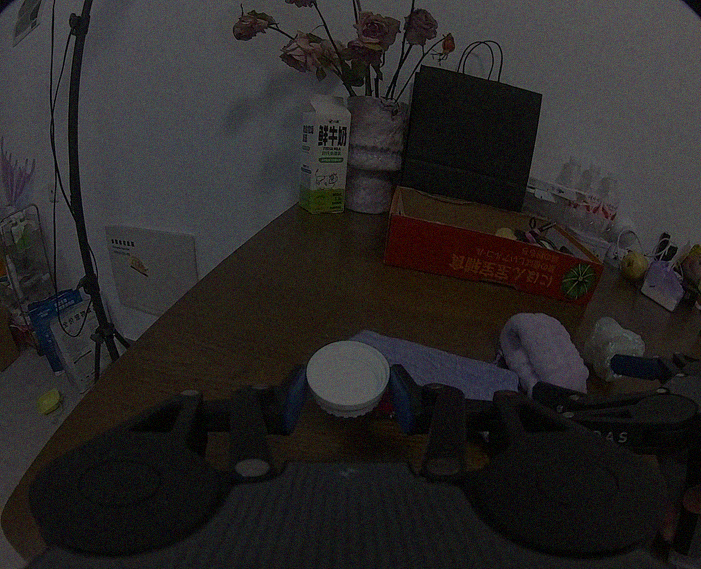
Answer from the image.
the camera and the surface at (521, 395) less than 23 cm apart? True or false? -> True.
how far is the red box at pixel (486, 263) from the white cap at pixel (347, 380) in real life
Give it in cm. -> ~32.7 cm.
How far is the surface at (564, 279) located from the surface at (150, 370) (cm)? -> ~49.3 cm.
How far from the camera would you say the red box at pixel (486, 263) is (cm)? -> ~40.0 cm.
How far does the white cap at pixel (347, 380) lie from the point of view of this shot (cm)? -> ~13.9 cm.
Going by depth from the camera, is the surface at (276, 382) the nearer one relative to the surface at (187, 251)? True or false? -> True.
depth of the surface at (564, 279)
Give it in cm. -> ~38.6 cm.
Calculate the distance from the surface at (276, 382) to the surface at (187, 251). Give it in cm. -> ~81.1 cm.
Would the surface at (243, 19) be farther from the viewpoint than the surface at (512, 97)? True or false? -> False.
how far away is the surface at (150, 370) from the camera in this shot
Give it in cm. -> ~21.7 cm.
